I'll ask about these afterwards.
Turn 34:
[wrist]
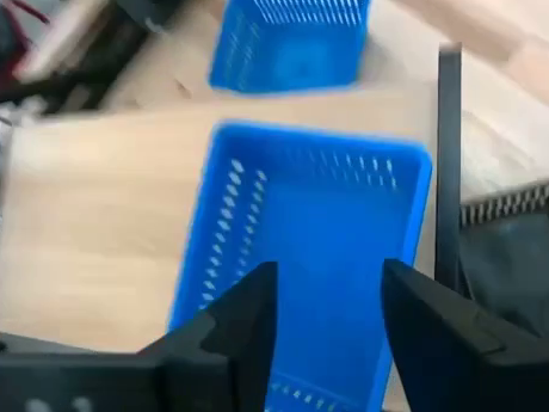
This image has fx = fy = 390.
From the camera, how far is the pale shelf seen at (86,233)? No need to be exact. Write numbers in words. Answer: thirty-four centimetres
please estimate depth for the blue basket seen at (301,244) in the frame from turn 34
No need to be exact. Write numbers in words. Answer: twenty-five centimetres
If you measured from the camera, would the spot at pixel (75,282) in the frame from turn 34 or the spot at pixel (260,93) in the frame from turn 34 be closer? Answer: the spot at pixel (75,282) in the frame from turn 34
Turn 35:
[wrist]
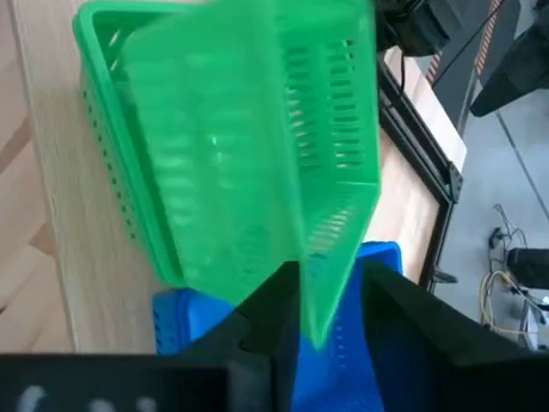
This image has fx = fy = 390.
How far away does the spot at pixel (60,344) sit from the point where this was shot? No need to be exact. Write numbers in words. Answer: thirty-three centimetres
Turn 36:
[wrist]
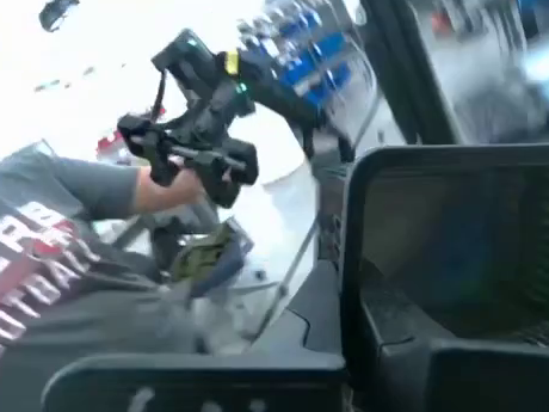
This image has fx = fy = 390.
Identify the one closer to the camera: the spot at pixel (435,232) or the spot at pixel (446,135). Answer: the spot at pixel (435,232)
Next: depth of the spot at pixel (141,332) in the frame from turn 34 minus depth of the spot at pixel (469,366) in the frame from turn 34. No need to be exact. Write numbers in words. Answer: twenty-four centimetres
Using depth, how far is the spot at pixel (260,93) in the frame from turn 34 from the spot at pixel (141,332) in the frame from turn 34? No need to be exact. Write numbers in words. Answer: twenty-eight centimetres
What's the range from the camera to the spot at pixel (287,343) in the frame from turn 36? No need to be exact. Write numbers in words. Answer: six centimetres
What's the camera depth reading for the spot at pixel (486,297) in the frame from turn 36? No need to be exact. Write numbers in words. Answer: eighteen centimetres
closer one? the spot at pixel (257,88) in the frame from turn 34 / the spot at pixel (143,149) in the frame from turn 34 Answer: the spot at pixel (143,149) in the frame from turn 34
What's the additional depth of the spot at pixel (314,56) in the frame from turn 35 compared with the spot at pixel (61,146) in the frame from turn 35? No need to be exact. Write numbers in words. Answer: five centimetres
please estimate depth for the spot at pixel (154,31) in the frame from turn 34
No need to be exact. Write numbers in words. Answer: fifty-two centimetres
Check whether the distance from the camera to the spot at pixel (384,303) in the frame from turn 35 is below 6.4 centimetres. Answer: no
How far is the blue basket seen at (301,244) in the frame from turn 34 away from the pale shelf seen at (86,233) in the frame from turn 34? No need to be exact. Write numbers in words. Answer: twenty centimetres
